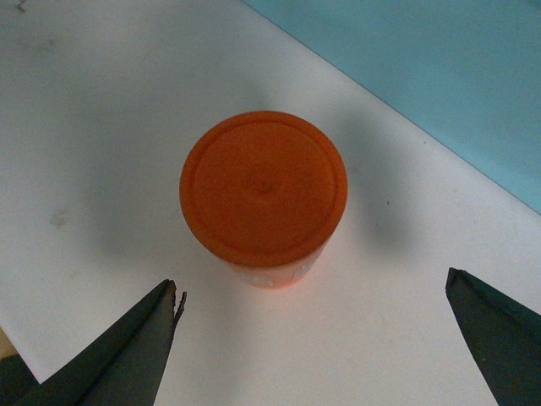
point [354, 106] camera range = 0.192 m.
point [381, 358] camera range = 0.151 m.
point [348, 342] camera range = 0.153 m.
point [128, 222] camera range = 0.170 m.
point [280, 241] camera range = 0.087 m.
